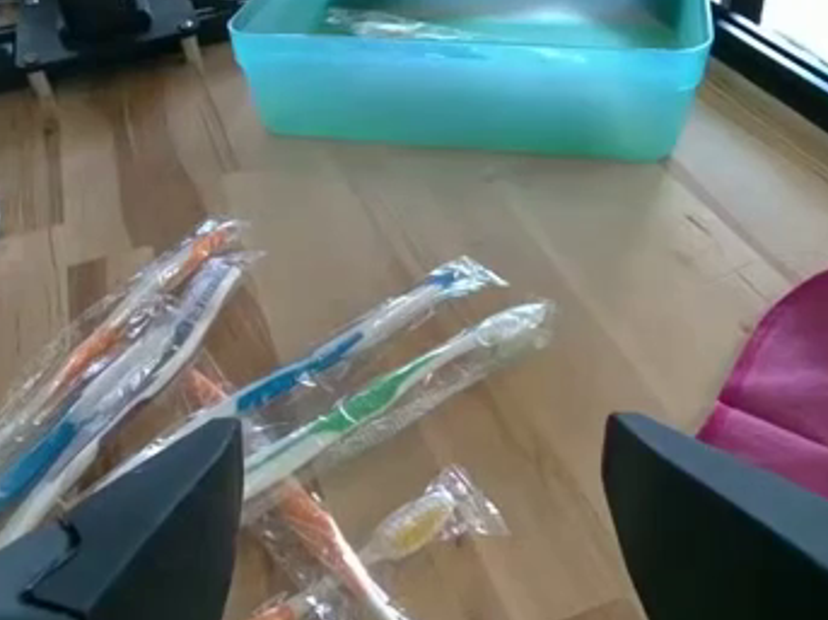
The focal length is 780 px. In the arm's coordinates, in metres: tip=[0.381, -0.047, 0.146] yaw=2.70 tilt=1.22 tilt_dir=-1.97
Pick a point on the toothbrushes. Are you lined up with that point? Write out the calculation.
Toothbrushes: pixel (269, 389)
Spot straight below the gripper: below the picture
Offset right in the picture: about -0.067 m
Offset up in the picture: about 0.146 m
Picture right, in the arm's axes = (cos(yaw), sin(yaw)) = (cos(2.70), sin(2.70)) = (-0.904, 0.427)
Picture up, in the arm's axes = (-sin(yaw), cos(yaw)) = (-0.427, -0.904)
Move = offset right * picture right + offset up * picture up = -0.067 * (-0.904, 0.427) + 0.146 * (-0.427, -0.904) = (-0.002, -0.161) m
New position = tip + move = (0.381, -0.047) + (-0.002, -0.161) = (0.379, -0.208) m
Distance to move = sqrt((-0.002)^2 + (-0.161)^2) = 0.161 m
Lined up (within 0.02 m)? 0.161 >= 0.02, so no
